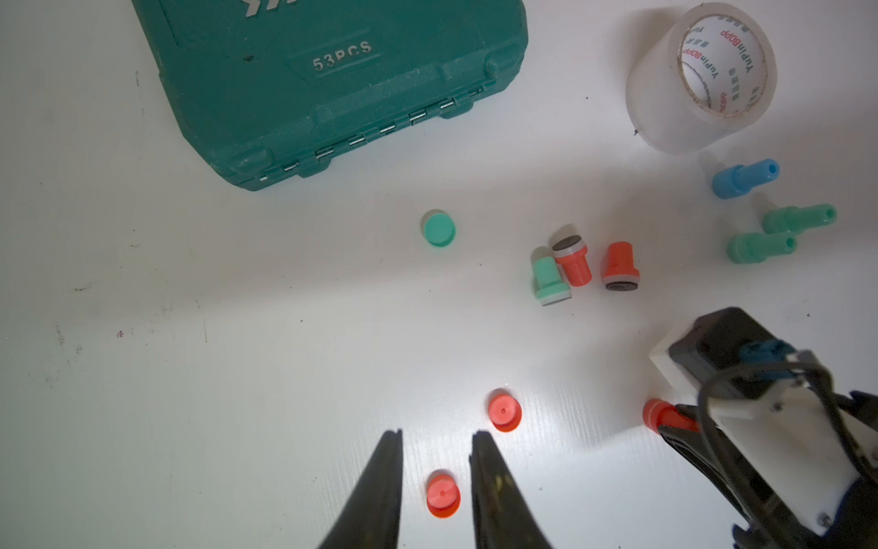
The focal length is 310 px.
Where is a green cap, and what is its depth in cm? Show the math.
Location: (437, 228)
Edges: (428, 242), (451, 218)
Apparent size = √((451 − 428)² + (242 − 218)²) = 33 px
Physical size ≈ 2.6 cm
Depth = focal length × physical size ÷ apparent size = 310 × 2.6 ÷ 33 = 24.4 cm
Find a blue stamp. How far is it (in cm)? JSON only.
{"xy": [744, 176], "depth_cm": 26.1}
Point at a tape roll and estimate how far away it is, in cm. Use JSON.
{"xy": [703, 76], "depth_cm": 28.2}
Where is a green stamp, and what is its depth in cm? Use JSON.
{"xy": [551, 277], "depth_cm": 24.5}
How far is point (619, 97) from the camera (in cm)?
28.0
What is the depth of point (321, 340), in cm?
23.8
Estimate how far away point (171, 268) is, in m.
0.23
